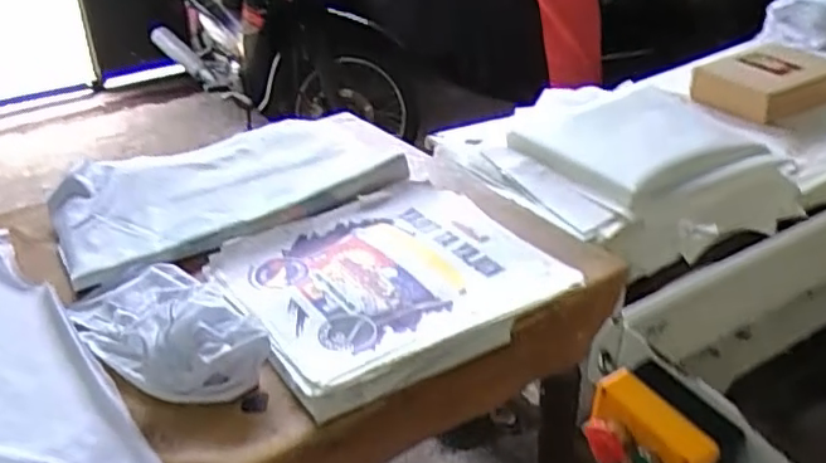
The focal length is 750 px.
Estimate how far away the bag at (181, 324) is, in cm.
96.3
